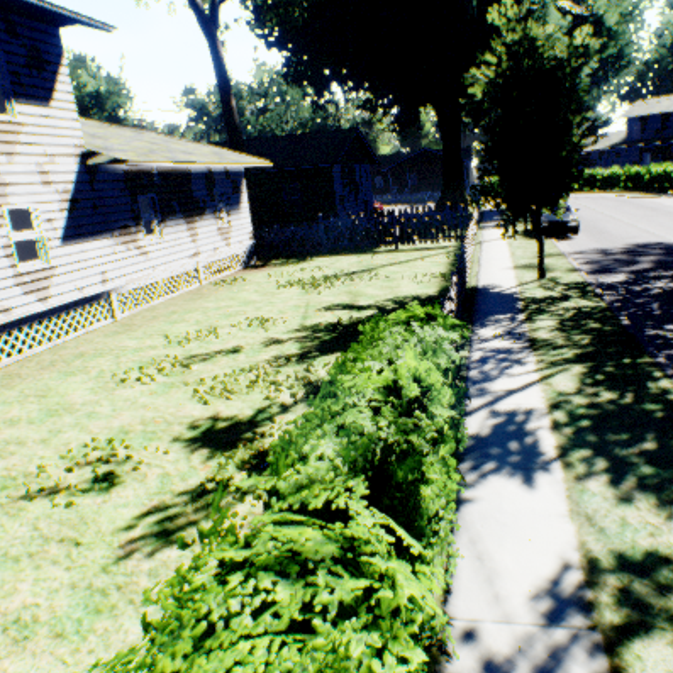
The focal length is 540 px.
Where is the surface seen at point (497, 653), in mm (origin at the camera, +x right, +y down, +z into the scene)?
(1178, 2267, 3940)

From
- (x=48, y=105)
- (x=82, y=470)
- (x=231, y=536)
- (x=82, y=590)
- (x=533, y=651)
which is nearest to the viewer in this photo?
(x=231, y=536)

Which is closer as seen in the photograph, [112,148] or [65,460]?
[65,460]

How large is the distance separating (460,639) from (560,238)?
23.3m

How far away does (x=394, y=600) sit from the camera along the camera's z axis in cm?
243

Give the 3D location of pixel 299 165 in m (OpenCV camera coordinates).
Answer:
(-1.93, -9.54, 29.84)

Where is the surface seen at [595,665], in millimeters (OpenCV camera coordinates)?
(1804, 2258, 3709)

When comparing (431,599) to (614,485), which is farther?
(614,485)

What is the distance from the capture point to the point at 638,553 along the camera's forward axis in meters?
4.60

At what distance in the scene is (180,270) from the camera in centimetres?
2027

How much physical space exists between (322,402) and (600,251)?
1850 centimetres

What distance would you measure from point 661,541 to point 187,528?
4.74m

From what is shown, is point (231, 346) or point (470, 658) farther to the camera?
point (231, 346)

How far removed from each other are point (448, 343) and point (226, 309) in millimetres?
11778

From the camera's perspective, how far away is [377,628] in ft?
8.13

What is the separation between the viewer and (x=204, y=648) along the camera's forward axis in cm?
241

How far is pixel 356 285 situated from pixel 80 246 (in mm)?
8180

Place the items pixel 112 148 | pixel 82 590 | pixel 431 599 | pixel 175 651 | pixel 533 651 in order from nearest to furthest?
pixel 175 651
pixel 431 599
pixel 533 651
pixel 82 590
pixel 112 148

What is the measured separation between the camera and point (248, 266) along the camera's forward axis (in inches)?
1004

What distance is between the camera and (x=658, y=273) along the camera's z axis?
15041mm

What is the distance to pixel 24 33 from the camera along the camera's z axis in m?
13.8

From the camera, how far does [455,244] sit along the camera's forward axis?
83.8 feet

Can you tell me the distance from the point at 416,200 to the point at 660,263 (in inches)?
2245
